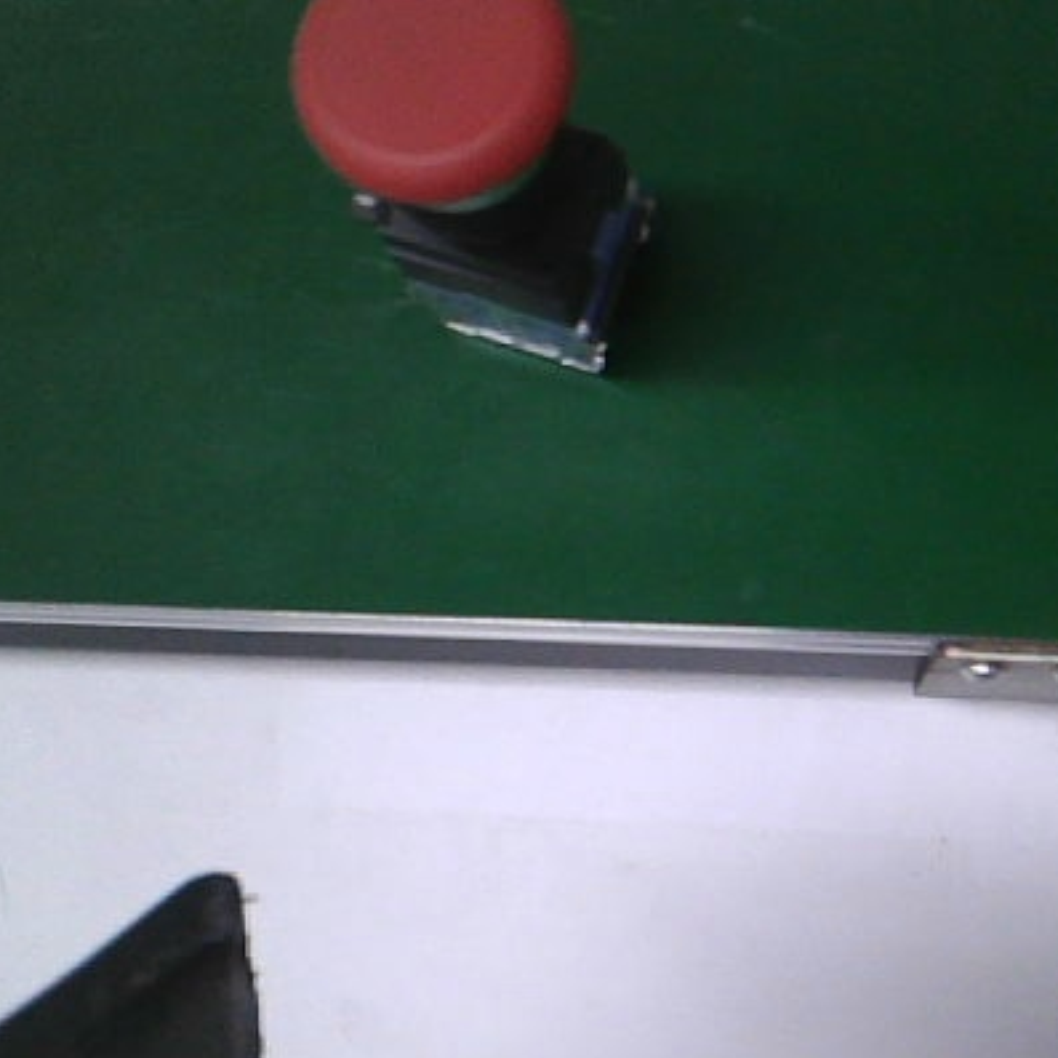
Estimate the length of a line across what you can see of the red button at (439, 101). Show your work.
Physical span ~ 3.3 cm
Endpoints: (297, 101), (568, 101)
Span in the image = 568 - 297 = 271 px
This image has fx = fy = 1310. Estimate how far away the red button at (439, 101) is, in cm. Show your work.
Depth = focal length * physical span / span in the image = 1310 * 3.3 / 271 = 16.0 cm
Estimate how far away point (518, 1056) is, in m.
0.287
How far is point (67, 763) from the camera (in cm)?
31.0
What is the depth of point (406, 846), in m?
0.298
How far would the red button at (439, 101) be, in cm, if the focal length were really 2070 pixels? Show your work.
Depth = focal length * physical span / span in the image = 2070 * 3.3 / 271 = 25.2 cm
